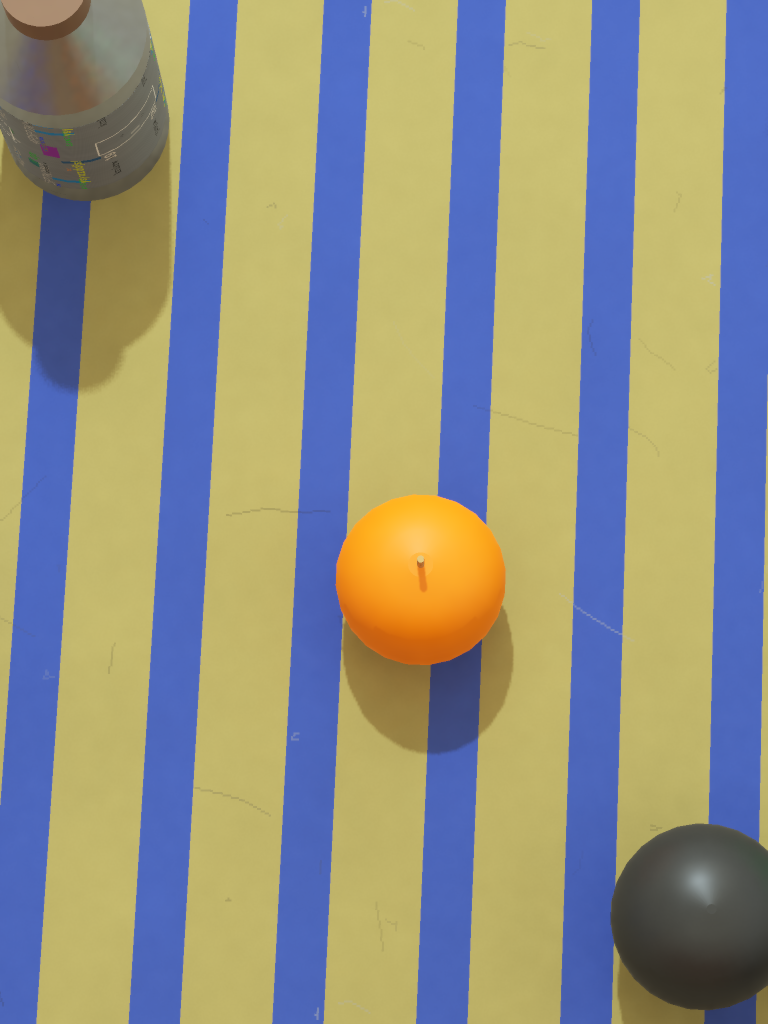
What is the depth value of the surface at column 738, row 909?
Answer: 104.2 centimetres.
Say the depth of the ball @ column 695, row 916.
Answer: 104.1 centimetres.
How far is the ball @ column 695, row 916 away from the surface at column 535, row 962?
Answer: 8.3 centimetres.
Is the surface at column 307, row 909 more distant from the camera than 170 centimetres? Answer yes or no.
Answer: No.
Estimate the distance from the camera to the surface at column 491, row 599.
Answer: 108.7 centimetres.
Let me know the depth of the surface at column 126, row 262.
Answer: 115.9 centimetres.
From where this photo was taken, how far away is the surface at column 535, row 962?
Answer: 110.2 centimetres.
